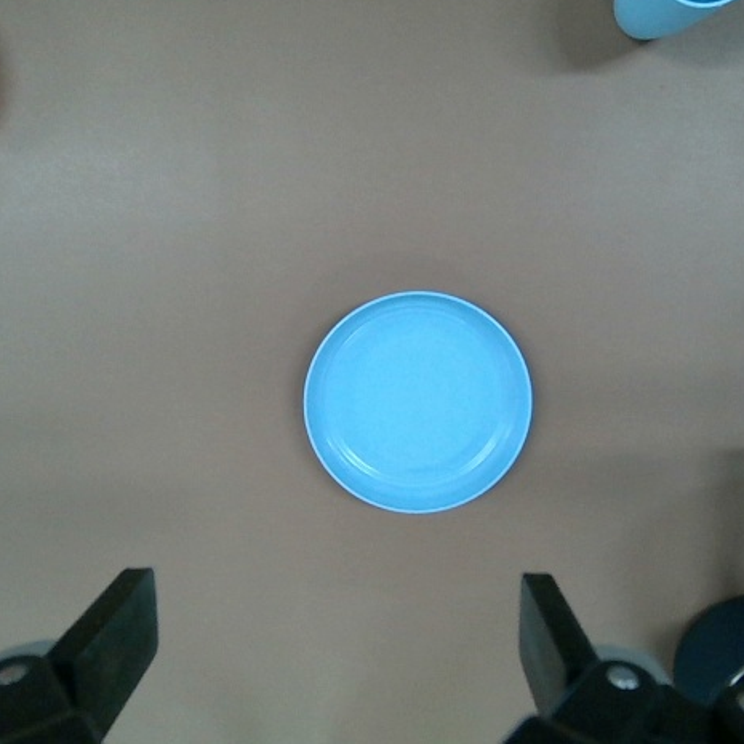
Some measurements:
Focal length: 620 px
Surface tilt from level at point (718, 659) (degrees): 84
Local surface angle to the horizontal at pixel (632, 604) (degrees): 0
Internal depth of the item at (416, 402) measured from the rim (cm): 1.3
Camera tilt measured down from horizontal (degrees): 79
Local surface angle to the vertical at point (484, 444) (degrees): 74
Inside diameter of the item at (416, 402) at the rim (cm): 18.5
